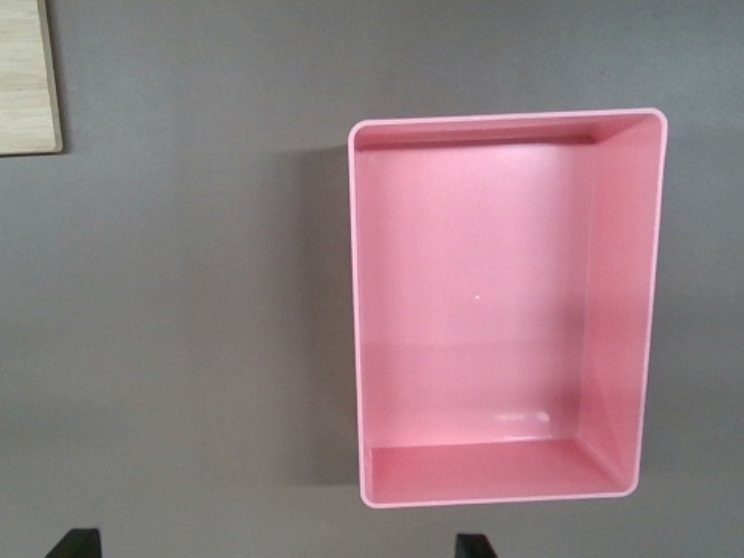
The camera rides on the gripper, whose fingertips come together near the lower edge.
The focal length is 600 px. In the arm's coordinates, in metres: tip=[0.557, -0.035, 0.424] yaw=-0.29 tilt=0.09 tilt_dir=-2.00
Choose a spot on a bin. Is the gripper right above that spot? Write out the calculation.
Bin: pixel (639, 294)
Spot straight below the gripper: (313, 297)
Offset right in the picture ≈ 0.273 m
Offset up in the picture ≈ 0.013 m
Picture right, in the arm's axes = (cos(yaw), sin(yaw)) = (cos(-0.29), sin(-0.29)) = (0.958, -0.286)
Picture up, in the arm's axes = (-sin(yaw), cos(yaw)) = (0.286, 0.958)
Move = offset right × picture right + offset up × picture up = 0.273 × (0.958, -0.286) + 0.013 × (0.286, 0.958) = (0.265, -0.066) m
Goal = tip + move = (0.557, -0.035) + (0.265, -0.066) = (0.822, -0.101) m
Length of the move = √(0.265² + (-0.066)²) = 0.273 m
Lined up (within 0.02 m)? 0.273 ≥ 0.02, so no
